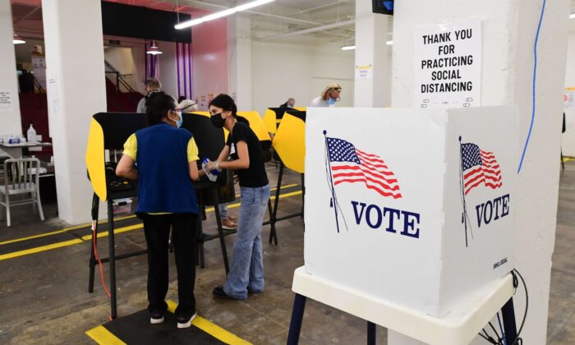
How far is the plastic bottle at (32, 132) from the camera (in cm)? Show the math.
Edges: (31, 123), (31, 142)
Actual size ≈ 29.0 cm
Size in pixels = 142 − 123 = 19 px
Focal length ≈ 440 px
Distance from the camera = focal length × actual size / size in pixels = 440 × 29.0 / 19 = 671.6 cm
